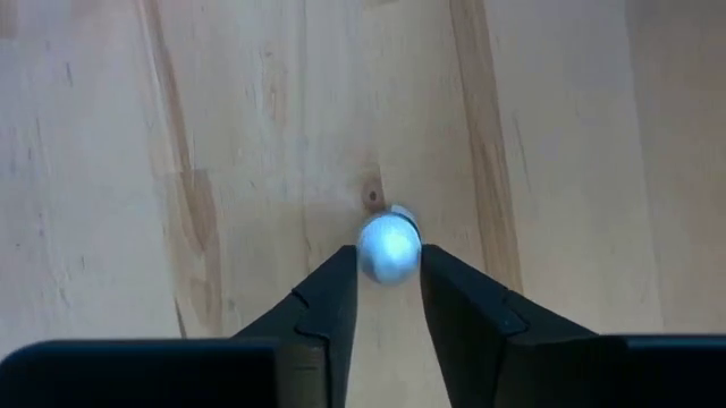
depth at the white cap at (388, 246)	10.8cm
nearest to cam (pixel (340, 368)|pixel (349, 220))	pixel (340, 368)
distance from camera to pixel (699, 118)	11.9cm
